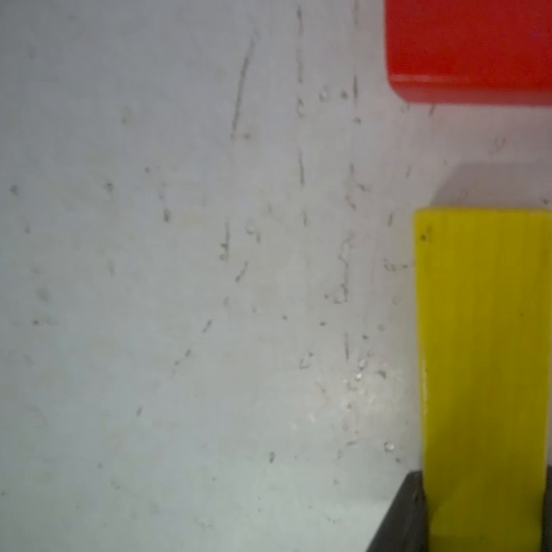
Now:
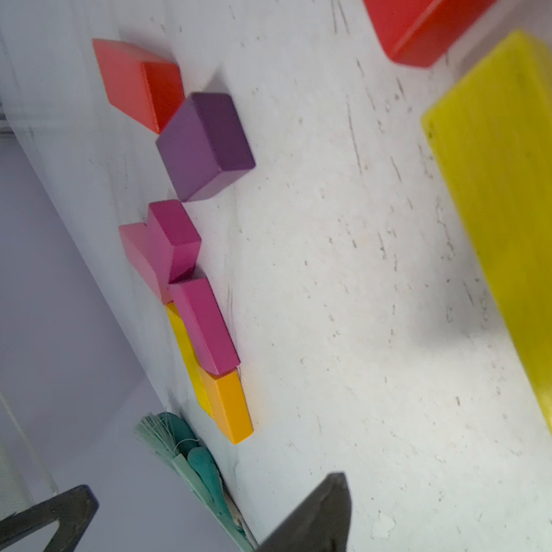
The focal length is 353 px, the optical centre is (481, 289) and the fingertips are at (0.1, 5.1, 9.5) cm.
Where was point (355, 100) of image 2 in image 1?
[269, 48]
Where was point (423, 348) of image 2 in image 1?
[239, 385]
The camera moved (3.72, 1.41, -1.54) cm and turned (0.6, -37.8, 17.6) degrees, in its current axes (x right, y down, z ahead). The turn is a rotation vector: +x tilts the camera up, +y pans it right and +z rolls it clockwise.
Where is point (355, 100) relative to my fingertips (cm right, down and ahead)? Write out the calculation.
Same point in image 1: (269, 48)
Lens distortion: small
Corrected for the turn = (269, 48) rotated by (-0.6, 37.8, -17.6) degrees = (471, 125)
Shift in x = 471 - 355 = 116 px
Pixels from centre = 471 - 481 = -10 px
Depth = (focal length × move right - pixels from centre × move ahead) / shift = (353 × 3.72 - (-10) × (-1.54)) / 116 = (1313.16 - 15.4) / 116 = 1297.76 / 116 = 11.2 cm
Right of the camera ≈ -4.0 cm
Down from the camera ≈ -5.7 cm
From the fingertips = (right, down, depth) - fingertips = (-4.0, -5.7, 11.2) - (0.1, 5.1, 9.5) = (-4.1, -10.8, 1.7) cm
Is that point where the fingertips would close? no
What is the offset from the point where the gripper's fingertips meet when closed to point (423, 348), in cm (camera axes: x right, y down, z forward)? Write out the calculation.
Same point in image 1: (239, 385)
Lens distortion: small
Corrected for the turn = (239, 385) rotated by (-0.6, 37.8, -17.6) degrees = (532, 399)
Shift in x = 532 - 423 = 109 px
Pixels from centre = 532 - 481 = 51 px
Depth = (focal length × move right - pixels from centre × move ahead) / shift = (353 × 3.72 - 51 × (-1.54)) / 109 = (1313.16 - (-78.54)) / 109 = 1391.7 / 109 = 12.8 cm
Right of the camera = (x - centre x) × depth / focal length = (423 - 481) × 12.8 / 353 = -2.1 cm
Down from the camera = (y - centre y) × depth / focal length = (348 - 289) × 12.8 / 353 = 2.1 cm
From the fingertips = (right, down, depth) - fingertips = (-2.1, 2.1, 12.8) - (0.1, 5.1, 9.5) = (-2.2, -3.0, 3.3) cm
Is that point where the fingertips would close? no
